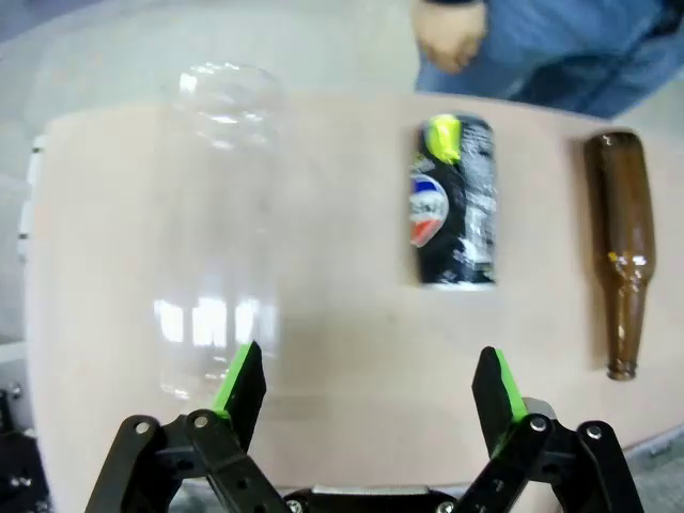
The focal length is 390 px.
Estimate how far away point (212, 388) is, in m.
0.265
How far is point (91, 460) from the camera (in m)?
0.261
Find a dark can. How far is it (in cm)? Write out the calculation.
Position in the image: (452, 170)
Endpoints: (410, 201), (495, 201)
Size in the image = 495 - 410 = 85 px
Physical size: about 5.5 cm
Distance = focal length * physical size / size in the image = 390 * 5.5 / 85 = 25.2 cm
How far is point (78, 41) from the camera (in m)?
1.233
